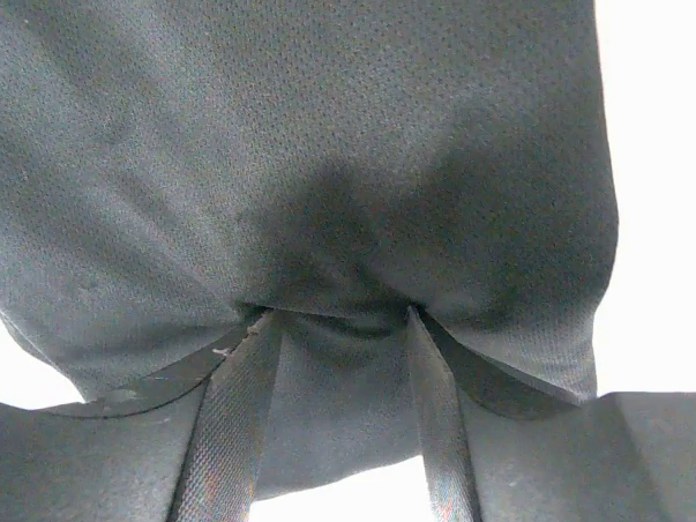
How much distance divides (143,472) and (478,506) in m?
0.047

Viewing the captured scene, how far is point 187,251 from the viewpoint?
14.0 cm

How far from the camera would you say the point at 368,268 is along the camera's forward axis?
0.136 meters

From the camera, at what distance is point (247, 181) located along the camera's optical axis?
0.402ft

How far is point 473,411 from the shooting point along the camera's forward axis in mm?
67

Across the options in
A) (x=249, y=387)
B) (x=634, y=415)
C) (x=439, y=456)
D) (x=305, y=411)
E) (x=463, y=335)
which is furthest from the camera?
(x=305, y=411)

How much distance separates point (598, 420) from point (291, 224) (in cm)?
10.1

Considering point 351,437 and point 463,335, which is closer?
point 463,335

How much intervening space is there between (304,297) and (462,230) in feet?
0.171

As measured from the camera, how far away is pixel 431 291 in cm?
13.9

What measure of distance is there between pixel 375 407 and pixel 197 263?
0.080 meters

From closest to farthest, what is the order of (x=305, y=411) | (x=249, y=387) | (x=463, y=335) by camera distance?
(x=249, y=387) < (x=463, y=335) < (x=305, y=411)

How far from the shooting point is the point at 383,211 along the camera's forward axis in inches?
4.92

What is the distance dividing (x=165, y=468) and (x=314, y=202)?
7.6 cm

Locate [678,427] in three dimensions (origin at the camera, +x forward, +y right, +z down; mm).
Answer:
(32, 24, 12)

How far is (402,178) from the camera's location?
11.9 centimetres

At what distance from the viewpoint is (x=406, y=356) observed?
0.153 metres

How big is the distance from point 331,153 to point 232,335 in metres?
0.053

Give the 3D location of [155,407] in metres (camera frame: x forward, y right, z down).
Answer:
(0.070, -0.030, 0.022)

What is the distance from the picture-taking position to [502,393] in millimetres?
78

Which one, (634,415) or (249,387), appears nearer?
(634,415)

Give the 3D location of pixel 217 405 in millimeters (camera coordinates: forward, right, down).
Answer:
(87, -25, 28)
